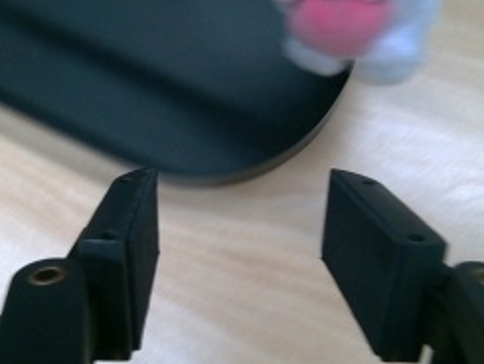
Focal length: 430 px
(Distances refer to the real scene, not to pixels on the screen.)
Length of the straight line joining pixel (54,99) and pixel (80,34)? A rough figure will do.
4cm
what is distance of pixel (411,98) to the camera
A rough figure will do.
21cm
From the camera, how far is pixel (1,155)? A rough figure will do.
22cm
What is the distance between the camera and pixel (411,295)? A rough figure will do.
8cm
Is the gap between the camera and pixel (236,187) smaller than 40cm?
yes
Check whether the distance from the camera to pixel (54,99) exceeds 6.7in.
yes
